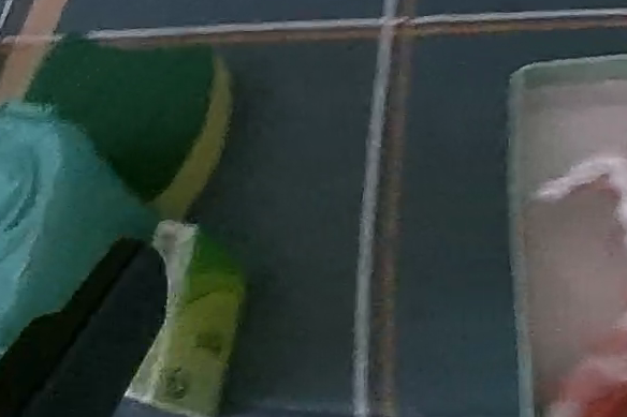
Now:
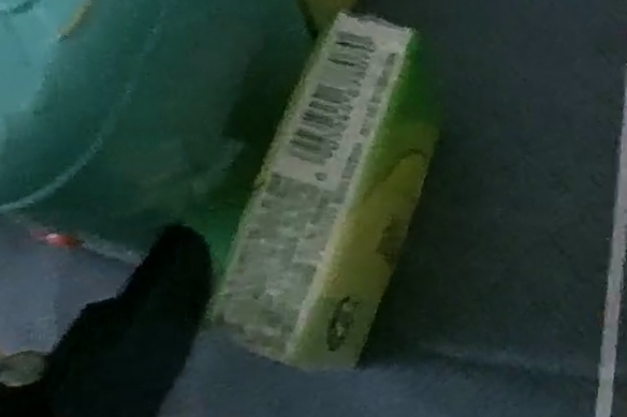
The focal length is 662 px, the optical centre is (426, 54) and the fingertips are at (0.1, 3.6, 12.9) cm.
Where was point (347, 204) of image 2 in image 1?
[170, 320]
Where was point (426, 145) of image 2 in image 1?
[232, 284]
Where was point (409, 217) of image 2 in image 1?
[233, 327]
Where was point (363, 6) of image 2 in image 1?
[200, 205]
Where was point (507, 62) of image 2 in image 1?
[287, 228]
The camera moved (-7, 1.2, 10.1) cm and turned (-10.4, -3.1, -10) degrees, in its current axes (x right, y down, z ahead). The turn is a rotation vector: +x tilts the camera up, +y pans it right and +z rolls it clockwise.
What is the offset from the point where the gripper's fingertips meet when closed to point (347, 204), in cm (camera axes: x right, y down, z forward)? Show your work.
Match in image 1: (170, 320)
Lens distortion: too large to triangulate
Depth by eye: about 10.9 cm
Right of the camera = (x - centre x) * depth / focal length = (347 - 426) * 10.9 / 662 = -1.3 cm
Down from the camera = (y - centre y) * depth / focal length = (204 - 54) * 10.9 / 662 = 2.5 cm
Offset = (right, down, depth) - fingertips = (-1.3, 2.5, 10.9) - (0.1, 3.6, 12.9) = (-1.4, -1.1, -2.0) cm
Would the fingertips close on that exact spot? maybe
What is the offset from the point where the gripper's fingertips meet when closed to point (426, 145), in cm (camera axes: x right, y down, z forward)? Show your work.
Match in image 1: (232, 284)
Lens distortion: too large to triangulate
Depth by eye: about 14.0 cm
Right of the camera = (x - centre x) * depth / focal length = (426 - 426) * 14.0 / 662 = 0.0 cm
Down from the camera = (y - centre y) * depth / focal length = (145 - 54) * 14.0 / 662 = 1.9 cm
Offset = (right, down, depth) - fingertips = (0.0, 1.9, 14.0) - (0.1, 3.6, 12.9) = (-0.1, -1.7, 1.1) cm
Would the fingertips close on that exact spot? maybe
